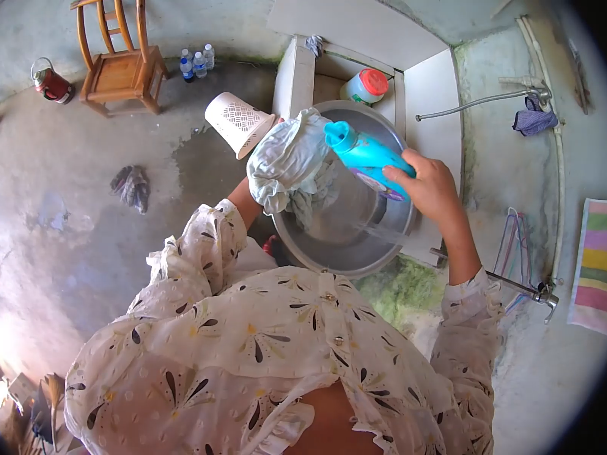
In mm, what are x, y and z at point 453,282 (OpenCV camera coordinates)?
(237, 89, 306)

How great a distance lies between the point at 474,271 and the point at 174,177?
1297mm

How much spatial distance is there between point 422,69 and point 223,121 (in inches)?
42.97

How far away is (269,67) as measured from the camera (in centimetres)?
119.8

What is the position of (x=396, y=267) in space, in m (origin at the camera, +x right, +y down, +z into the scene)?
(0.504, 0.216, 1.175)

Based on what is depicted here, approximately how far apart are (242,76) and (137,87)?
64.7 centimetres

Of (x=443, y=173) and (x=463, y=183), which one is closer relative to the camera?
(x=443, y=173)

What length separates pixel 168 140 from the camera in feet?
3.450

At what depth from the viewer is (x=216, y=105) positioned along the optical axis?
0.953 metres

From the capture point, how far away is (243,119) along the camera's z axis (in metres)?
0.970

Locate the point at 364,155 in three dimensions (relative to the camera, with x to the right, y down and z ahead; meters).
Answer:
(0.096, -0.109, 0.340)

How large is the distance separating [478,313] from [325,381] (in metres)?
0.282

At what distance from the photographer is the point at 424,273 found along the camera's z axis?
0.989 meters

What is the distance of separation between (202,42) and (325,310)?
1396 mm

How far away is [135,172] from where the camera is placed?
3.142ft

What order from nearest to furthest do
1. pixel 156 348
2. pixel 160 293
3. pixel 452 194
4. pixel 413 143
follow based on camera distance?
pixel 156 348 → pixel 160 293 → pixel 452 194 → pixel 413 143

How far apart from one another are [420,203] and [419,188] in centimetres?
2.1

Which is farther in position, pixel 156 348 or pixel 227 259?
pixel 227 259

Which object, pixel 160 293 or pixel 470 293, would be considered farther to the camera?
pixel 470 293

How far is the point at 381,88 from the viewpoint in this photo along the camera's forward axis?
957 mm

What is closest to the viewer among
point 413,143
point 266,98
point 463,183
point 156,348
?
point 156,348

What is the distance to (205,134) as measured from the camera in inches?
44.33

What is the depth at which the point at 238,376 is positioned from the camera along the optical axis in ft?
0.506
